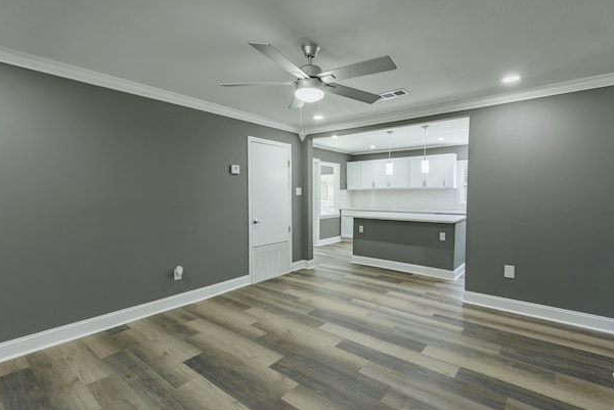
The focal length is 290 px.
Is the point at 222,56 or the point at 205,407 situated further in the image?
the point at 222,56

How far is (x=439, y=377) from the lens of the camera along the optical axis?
214cm

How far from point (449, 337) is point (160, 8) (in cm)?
345

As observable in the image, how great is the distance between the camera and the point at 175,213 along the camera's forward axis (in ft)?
11.6

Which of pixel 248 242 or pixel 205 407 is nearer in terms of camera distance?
pixel 205 407

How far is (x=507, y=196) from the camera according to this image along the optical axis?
331 centimetres

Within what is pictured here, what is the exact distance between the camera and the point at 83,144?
9.31 ft

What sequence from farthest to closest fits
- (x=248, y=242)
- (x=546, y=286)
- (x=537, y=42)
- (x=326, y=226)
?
1. (x=326, y=226)
2. (x=248, y=242)
3. (x=546, y=286)
4. (x=537, y=42)

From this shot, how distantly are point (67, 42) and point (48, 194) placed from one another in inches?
51.1

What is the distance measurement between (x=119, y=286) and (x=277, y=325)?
1.70 m

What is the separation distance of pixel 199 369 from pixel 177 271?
149 centimetres

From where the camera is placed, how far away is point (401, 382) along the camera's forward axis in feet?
6.84

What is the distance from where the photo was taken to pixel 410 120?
13.4 feet

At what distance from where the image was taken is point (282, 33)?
6.75 ft

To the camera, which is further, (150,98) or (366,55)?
(150,98)

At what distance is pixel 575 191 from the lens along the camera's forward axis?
9.64ft

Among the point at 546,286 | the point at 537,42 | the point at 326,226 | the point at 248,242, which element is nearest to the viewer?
the point at 537,42

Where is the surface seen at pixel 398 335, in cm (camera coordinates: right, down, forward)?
(88, 126, 277)

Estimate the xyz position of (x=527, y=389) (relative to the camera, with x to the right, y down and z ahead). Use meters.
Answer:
(1.54, 1.29, 1.99)

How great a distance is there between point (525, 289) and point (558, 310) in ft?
1.08

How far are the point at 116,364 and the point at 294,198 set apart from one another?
3370 mm

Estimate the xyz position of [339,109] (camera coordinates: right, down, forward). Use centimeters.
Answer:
(44, -130, 398)

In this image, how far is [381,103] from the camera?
3713mm
